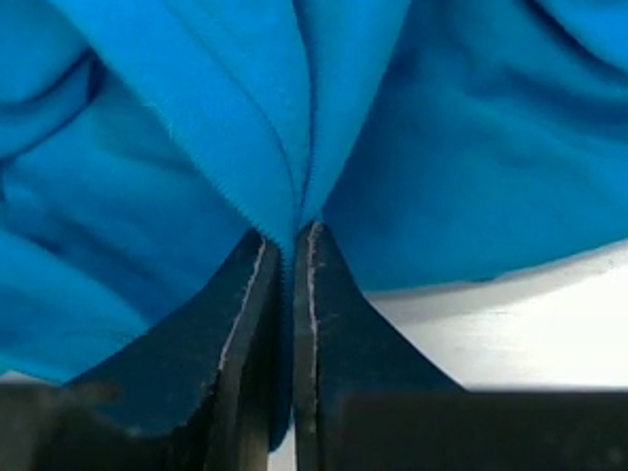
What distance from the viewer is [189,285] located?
192mm

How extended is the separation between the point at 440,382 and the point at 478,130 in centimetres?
12.4

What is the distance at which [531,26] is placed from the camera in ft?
0.62

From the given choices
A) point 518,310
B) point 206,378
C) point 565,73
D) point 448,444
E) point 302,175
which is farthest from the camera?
point 518,310

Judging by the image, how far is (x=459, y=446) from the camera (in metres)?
0.03

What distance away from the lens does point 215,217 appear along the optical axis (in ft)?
0.61

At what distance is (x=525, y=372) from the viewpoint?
0.683 ft

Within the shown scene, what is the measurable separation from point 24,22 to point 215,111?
7.9 cm

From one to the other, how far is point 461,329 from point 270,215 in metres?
0.09

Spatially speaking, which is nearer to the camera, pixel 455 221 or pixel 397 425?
pixel 397 425

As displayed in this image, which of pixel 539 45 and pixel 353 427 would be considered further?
pixel 539 45

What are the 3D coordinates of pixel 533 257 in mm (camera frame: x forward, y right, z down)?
(198, 52, 5)

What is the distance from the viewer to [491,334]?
0.21 metres

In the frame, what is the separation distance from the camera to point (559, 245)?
0.20 m

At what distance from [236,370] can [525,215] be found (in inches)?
4.99

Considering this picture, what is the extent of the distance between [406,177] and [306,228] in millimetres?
64

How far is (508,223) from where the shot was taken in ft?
0.65

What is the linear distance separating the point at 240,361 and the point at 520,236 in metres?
0.12

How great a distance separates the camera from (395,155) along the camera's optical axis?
0.20 meters

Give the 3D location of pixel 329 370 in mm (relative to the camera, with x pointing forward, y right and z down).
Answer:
(85, 2, 13)

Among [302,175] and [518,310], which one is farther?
[518,310]

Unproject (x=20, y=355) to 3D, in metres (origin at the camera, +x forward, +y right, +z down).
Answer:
(0.196, -0.068, 0.027)

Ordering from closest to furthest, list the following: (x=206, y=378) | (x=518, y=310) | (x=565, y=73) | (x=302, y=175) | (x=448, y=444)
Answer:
1. (x=448, y=444)
2. (x=206, y=378)
3. (x=302, y=175)
4. (x=565, y=73)
5. (x=518, y=310)
